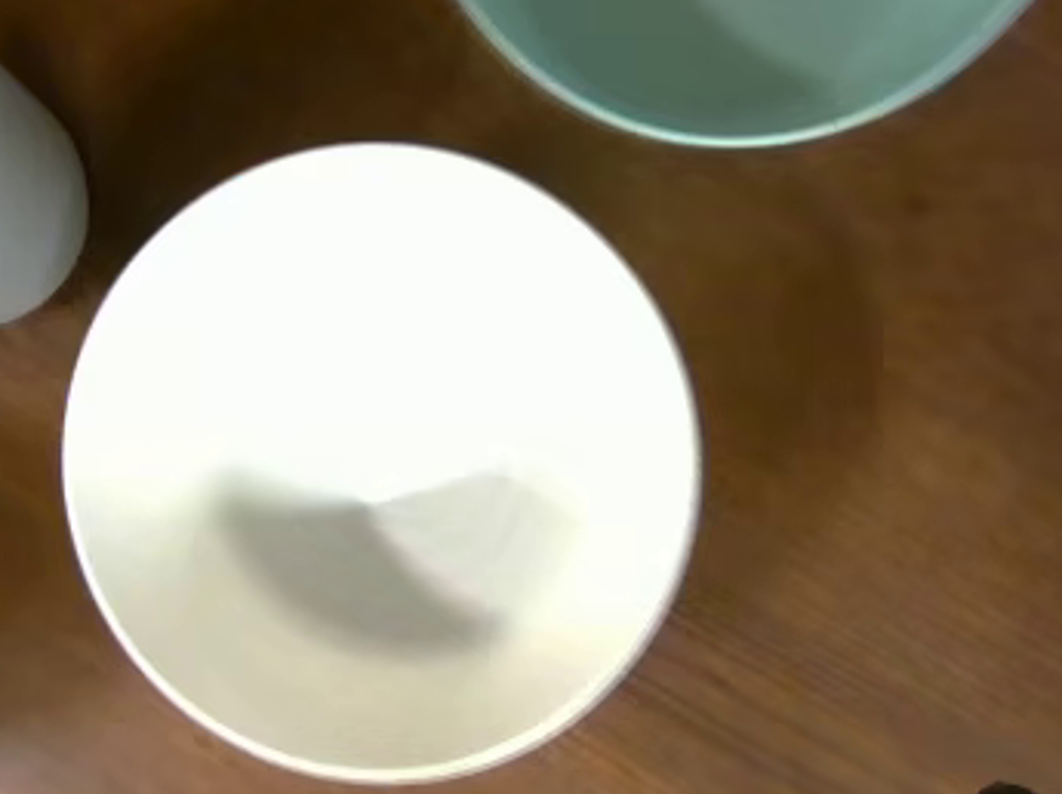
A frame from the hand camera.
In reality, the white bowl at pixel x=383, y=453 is 12 centimeters wide.
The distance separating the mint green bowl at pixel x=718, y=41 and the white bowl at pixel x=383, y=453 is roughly 12 centimeters.
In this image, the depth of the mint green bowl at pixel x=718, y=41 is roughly 22 centimeters.
